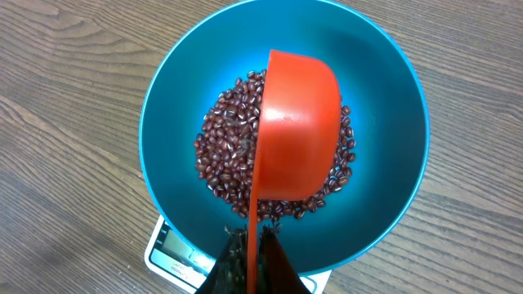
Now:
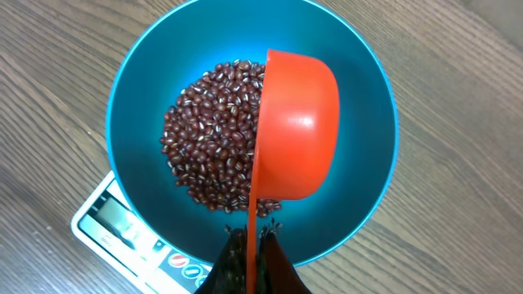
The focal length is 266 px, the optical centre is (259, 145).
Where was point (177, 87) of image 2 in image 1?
[200, 114]
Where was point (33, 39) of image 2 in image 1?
[80, 109]
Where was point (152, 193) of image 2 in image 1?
[198, 218]
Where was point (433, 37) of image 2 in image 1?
out of view
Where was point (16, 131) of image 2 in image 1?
[85, 189]
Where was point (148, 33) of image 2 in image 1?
[157, 77]
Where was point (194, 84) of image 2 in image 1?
[213, 108]
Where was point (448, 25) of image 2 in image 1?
out of view
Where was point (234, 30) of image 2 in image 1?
[234, 47]
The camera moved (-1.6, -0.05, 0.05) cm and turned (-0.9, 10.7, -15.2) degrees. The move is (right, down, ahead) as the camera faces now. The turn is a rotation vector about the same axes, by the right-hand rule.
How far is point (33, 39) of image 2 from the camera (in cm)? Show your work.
In image 1: (80, 109)
Lens distortion: small
With the camera's turn undone = (80, 109) rotated by (0.9, -10.7, 15.2) degrees = (16, 38)
Shift in x = 16 - 33 = -17 px
Pixels from centre = 16 - 259 = -243 px
Depth = (focal length * move right - pixels from centre * move ahead) / shift = (266 * (-1.6) - (-243) * 0.05) / (-17) = (-425.6 - (-12.15)) / (-17) = -413.45 / (-17) = 24.3 cm
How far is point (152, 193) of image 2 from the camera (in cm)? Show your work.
In image 1: (198, 218)
Lens distortion: small
With the camera's turn undone = (198, 218) rotated by (0.9, -10.7, 15.2) degrees = (125, 192)
Shift in x = 125 - 152 = -27 px
Pixels from centre = 125 - 259 = -134 px
Depth = (focal length * move right - pixels from centre * move ahead) / shift = (266 * (-1.6) - (-134) * 0.05) / (-27) = (-425.6 - (-6.7)) / (-27) = -418.9 / (-27) = 15.5 cm
